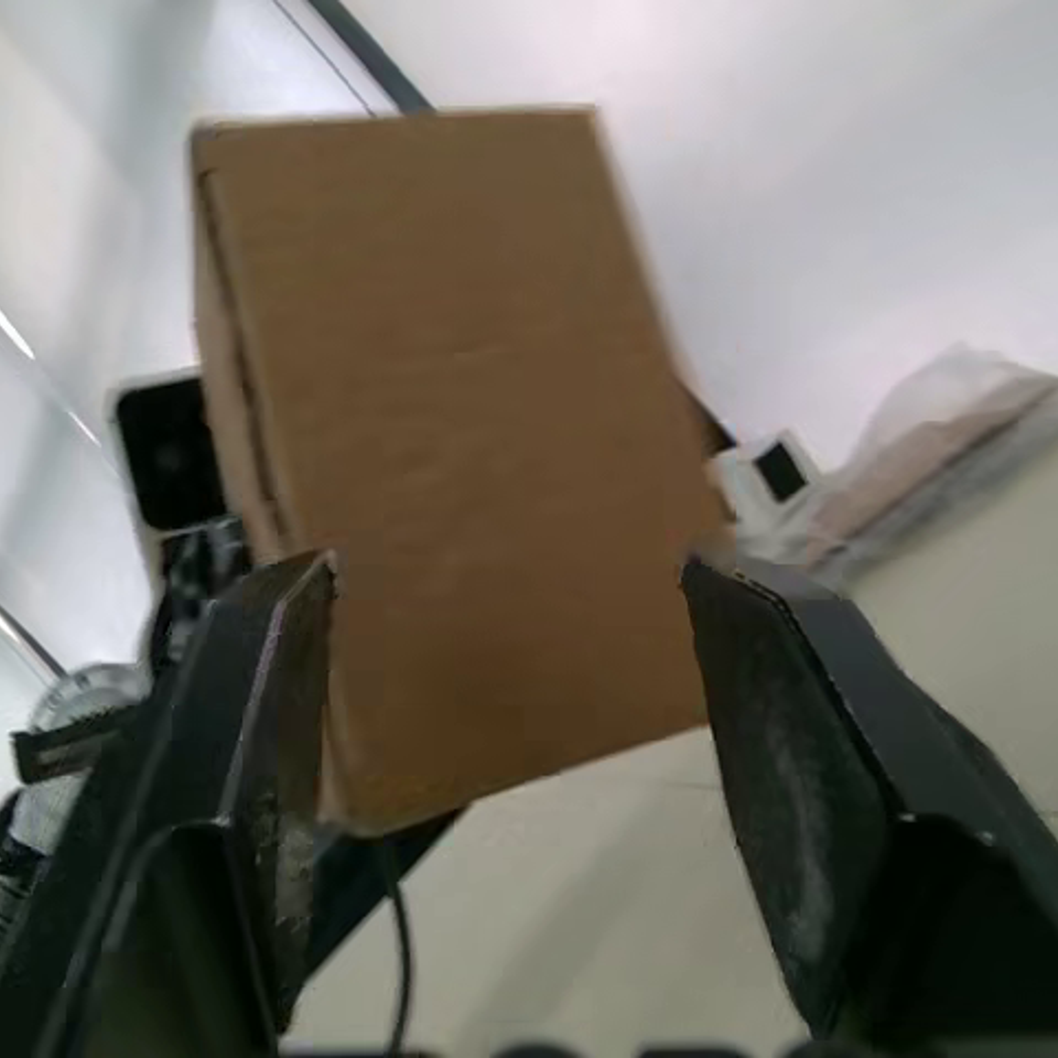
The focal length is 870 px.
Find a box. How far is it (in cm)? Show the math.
Location: (457, 417)
Opposite edges: (362, 119), (558, 769)
Apparent size = √((558 − 362)² + (769 − 119)²) = 679 px
Physical size ≈ 9.1 cm
Depth = focal length × physical size ÷ apparent size = 870 × 9.1 ÷ 679 = 11.7 cm
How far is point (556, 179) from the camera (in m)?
0.124
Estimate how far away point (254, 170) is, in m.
0.114
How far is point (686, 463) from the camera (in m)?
0.121
